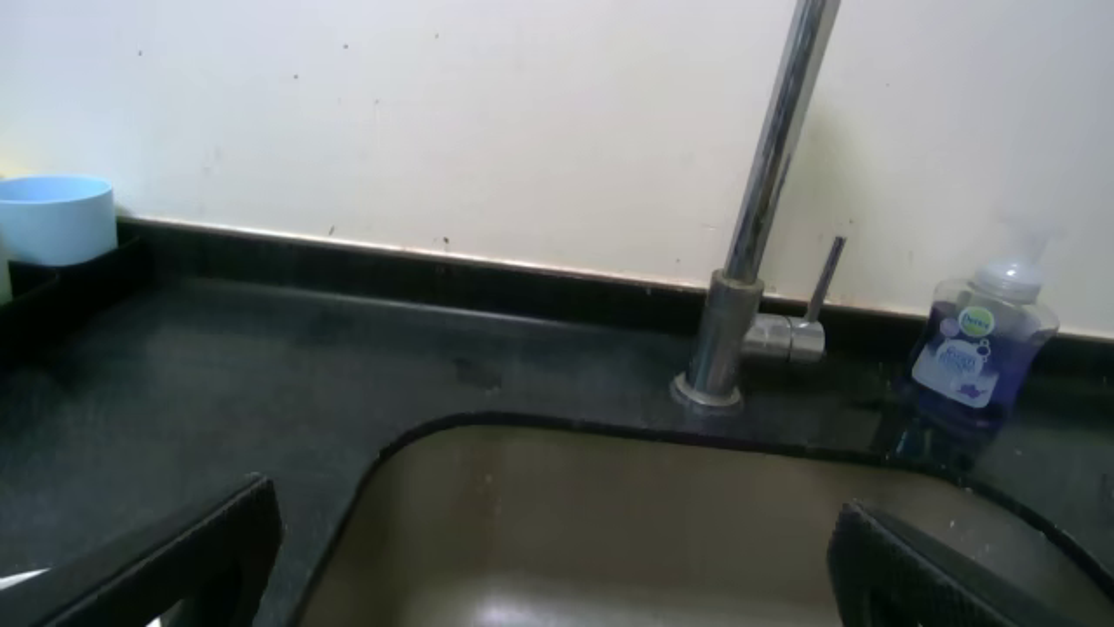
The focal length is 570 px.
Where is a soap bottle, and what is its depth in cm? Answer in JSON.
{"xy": [987, 331], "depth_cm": 42.3}
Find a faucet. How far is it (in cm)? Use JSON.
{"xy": [744, 331], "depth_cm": 40.1}
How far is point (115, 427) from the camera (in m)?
0.340
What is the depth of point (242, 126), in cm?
46.6
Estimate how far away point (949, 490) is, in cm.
39.2
